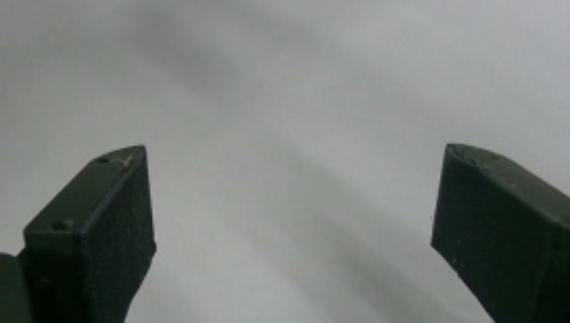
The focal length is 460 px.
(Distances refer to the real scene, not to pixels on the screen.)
<question>What distance is there between point <568, 113> and point <545, 155>? Tell me briefly.</question>
<answer>~19 mm</answer>
<question>Range to point <103, 171>? Tell me briefly.</question>
<answer>87 mm.</answer>
<question>Point <17, 90> is how far from point <46, 61>? Tell me briefly.</question>
<answer>Roughly 21 mm.</answer>
<question>Tell me the distance from the viewpoint to point <568, 113>. Answer in a sentence.</question>
<answer>I'd say 160 mm.</answer>
<question>I'm wondering how far point <38, 184> is from point <103, 171>. Tell me briefly.</question>
<answer>Roughly 123 mm in a straight line.</answer>
<question>Which is nearer to us in this shot, point <393, 221> or point <46, 61>? Tell me briefly.</question>
<answer>Going with point <393, 221>.</answer>
